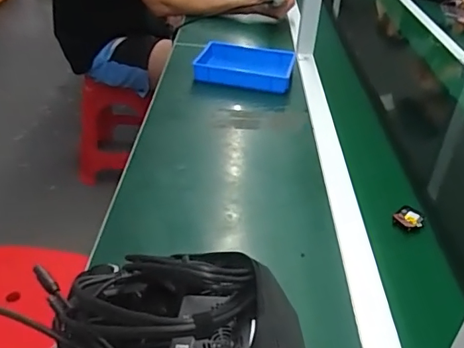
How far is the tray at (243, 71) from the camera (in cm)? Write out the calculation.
Opposite edges: (193, 60), (292, 73)
True size ≈ 21.3 cm
Size in the image = √((292 − 193)² + (73 − 60)²) = 100 px
Focal length ≈ 480 px
Distance = focal length × true size / size in the image = 480 × 21.3 / 100 = 102.2 cm
